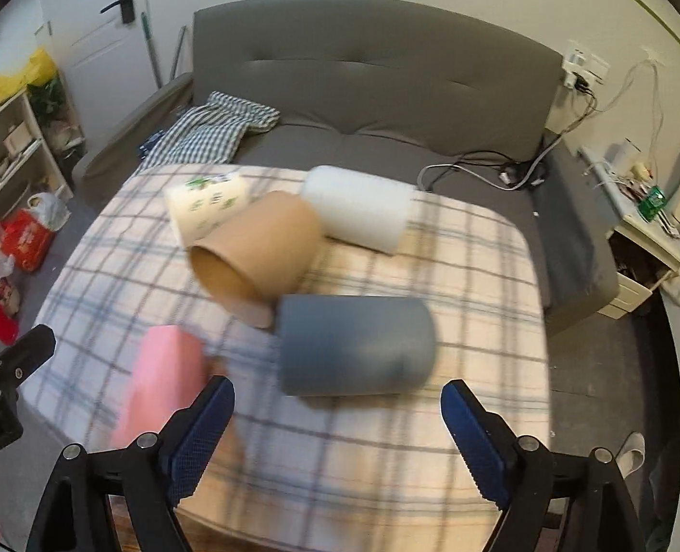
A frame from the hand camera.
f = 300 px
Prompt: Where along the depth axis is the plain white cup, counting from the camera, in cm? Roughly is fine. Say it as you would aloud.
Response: twenty-five centimetres

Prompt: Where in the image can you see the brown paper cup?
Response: (257, 255)

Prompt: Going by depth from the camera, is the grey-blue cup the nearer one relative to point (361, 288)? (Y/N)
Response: Y

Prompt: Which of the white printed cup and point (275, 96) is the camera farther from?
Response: point (275, 96)

